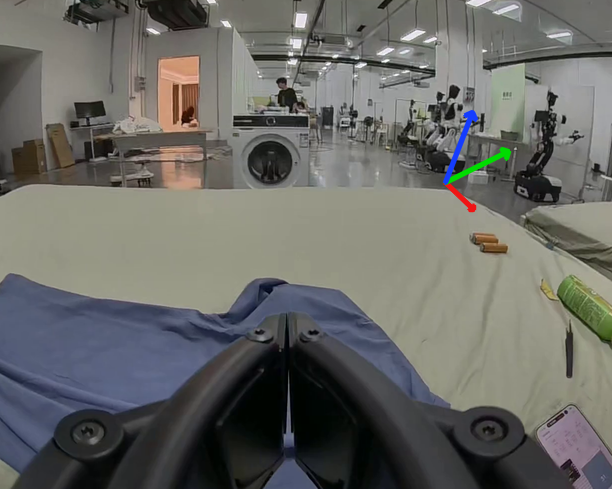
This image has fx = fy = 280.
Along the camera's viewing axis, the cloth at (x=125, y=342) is 318 mm out.
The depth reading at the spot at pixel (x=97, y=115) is 4517 mm.
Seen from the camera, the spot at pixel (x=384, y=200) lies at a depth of 946 mm.
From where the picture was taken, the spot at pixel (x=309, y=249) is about 608 mm away.
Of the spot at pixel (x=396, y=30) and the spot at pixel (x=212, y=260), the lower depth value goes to the spot at pixel (x=212, y=260).
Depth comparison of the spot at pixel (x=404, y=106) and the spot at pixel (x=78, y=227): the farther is the spot at pixel (x=404, y=106).
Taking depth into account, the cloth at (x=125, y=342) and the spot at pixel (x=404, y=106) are 8387 mm apart.
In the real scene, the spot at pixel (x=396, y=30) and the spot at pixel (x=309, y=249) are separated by 9017 mm, point to point.
